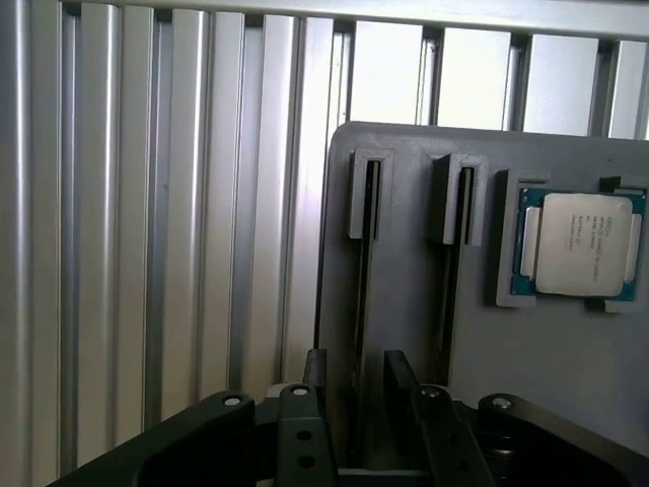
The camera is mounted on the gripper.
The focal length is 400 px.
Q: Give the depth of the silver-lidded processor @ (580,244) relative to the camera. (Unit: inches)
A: 6.4 in, roughly.
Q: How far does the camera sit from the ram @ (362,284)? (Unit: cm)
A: It's about 17.2 cm away.
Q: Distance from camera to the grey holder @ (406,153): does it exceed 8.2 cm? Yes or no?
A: Yes
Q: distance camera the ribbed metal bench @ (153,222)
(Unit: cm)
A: Depth: 18.4 cm.
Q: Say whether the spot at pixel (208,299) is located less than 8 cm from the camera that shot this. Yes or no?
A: No
